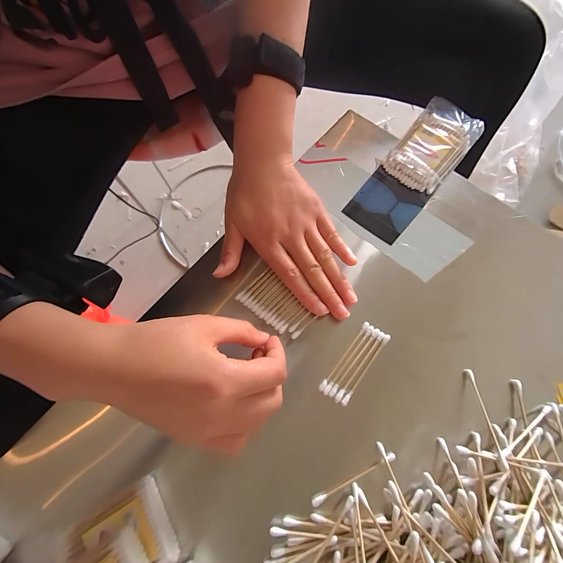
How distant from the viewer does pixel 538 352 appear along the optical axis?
246 millimetres

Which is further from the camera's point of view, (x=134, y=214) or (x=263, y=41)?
(x=134, y=214)

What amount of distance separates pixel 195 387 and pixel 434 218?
27.0cm

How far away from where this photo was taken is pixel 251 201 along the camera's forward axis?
0.829 feet

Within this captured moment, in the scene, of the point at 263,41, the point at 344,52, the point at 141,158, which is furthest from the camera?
the point at 344,52

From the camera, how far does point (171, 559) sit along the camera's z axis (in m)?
0.196

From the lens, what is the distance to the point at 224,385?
163mm

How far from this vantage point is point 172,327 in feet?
0.597

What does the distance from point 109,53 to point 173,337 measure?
0.861ft

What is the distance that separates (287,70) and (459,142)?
194mm

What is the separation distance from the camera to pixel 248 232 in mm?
259

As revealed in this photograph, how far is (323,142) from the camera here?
0.318 metres

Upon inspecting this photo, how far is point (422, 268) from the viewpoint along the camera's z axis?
0.267 m

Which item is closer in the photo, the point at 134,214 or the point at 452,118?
the point at 452,118

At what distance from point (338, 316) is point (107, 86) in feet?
0.981

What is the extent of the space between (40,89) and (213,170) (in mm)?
616

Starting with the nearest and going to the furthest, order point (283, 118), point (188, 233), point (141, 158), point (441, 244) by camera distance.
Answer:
point (283, 118) → point (441, 244) → point (141, 158) → point (188, 233)

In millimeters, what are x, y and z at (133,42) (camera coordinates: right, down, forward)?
(-130, -211, 249)

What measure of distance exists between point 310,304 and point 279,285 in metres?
0.035

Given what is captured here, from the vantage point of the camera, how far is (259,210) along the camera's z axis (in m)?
0.252

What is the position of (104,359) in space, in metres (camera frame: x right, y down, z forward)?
(-0.103, 0.045, 0.164)

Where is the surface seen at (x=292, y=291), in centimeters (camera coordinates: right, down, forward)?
(1.0, 0.9, 25.5)

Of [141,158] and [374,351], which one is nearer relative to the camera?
[374,351]
